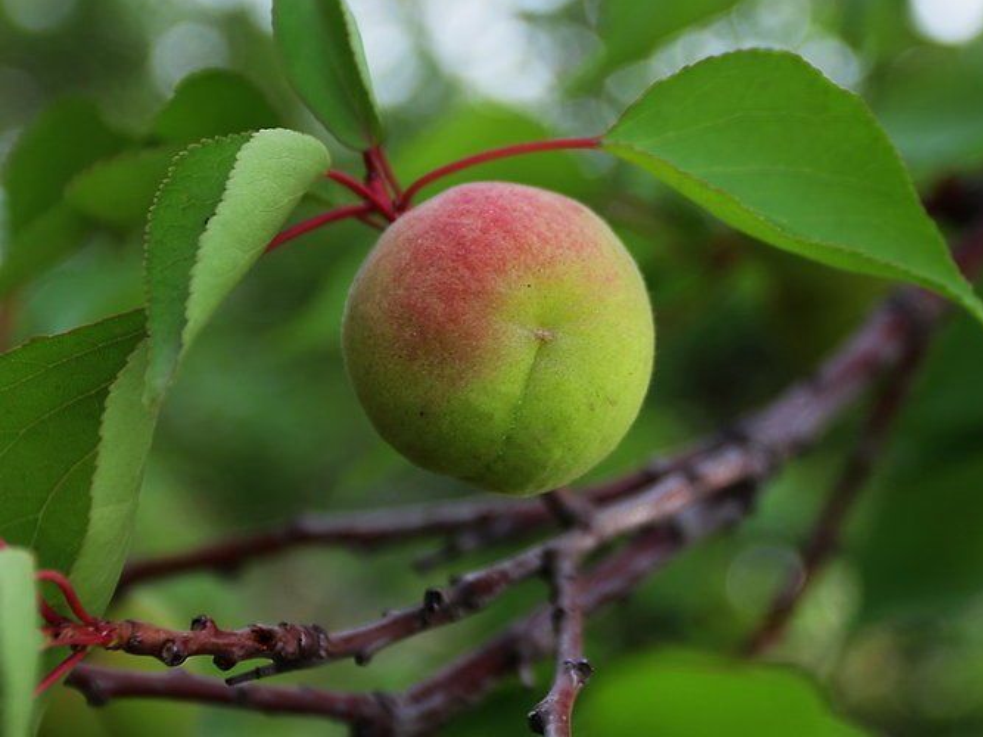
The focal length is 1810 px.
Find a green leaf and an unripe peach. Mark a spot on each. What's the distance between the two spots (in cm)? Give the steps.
Green leaf: at (790, 168), depth ~ 23.0 cm
Unripe peach: at (501, 336), depth ~ 22.0 cm
Difference across the image ~ 4.2 cm
Depth difference = 23.0 - 22.0 = 1.0 cm
Straight-line distance = sqrt(difference across the image**2 + depth difference**2) = sqrt(4.2**2 + 1.0**2) = 4.3 cm
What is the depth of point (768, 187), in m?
0.228
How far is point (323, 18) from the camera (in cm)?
24.1
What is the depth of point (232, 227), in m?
0.207
